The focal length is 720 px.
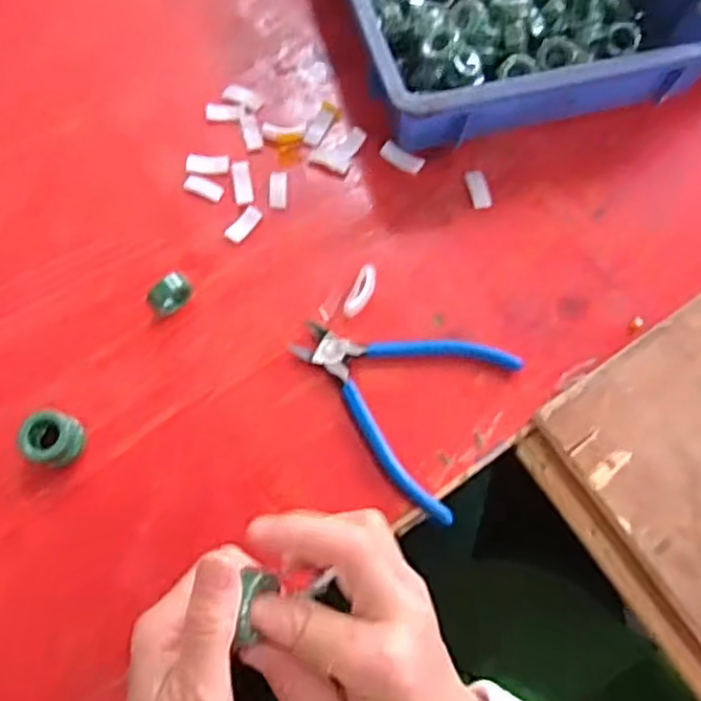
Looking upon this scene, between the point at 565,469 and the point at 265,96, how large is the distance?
0.359 meters

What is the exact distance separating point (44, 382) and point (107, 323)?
5.4 centimetres

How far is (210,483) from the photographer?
46.7 cm

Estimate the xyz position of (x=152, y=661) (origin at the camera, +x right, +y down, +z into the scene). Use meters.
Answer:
(-0.088, 0.134, 0.342)

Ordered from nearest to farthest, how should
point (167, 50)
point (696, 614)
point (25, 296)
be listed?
point (696, 614)
point (25, 296)
point (167, 50)

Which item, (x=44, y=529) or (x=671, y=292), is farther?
(x=671, y=292)

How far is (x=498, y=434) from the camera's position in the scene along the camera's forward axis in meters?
0.483

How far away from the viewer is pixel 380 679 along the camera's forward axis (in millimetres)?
331

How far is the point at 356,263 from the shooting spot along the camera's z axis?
0.518 metres

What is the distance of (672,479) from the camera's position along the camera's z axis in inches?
18.34

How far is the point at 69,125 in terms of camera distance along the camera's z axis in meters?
0.550

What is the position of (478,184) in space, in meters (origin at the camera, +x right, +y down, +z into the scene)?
(0.099, -0.130, 0.538)

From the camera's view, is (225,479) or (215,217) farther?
(215,217)

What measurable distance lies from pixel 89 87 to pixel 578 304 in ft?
1.389

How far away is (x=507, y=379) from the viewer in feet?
1.626

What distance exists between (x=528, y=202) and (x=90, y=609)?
1.319 ft

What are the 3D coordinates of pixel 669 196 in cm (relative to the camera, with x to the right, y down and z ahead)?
(24.7, -12.2, 54.3)

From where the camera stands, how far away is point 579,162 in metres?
0.555

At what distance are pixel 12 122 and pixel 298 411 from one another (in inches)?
12.95

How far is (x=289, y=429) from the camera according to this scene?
1.565 ft

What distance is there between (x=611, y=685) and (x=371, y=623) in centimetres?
31.7

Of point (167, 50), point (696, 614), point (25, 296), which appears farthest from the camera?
point (167, 50)

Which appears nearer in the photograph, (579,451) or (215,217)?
(579,451)
